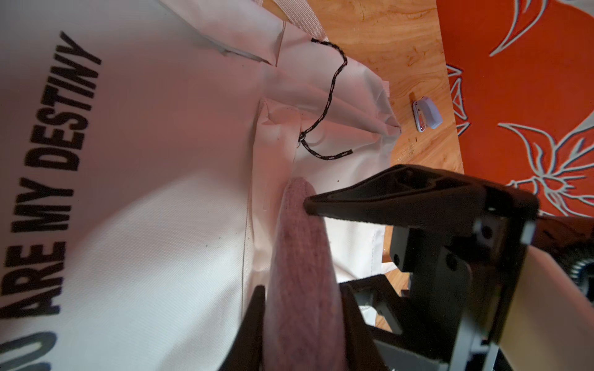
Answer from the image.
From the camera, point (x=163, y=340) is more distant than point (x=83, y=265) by 2.1 cm.
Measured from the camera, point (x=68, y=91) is 11.9 cm away.
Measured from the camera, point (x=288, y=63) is 21.6 cm away.
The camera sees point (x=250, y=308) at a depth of 7.8 cm.
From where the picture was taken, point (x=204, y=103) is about 16.7 cm away.
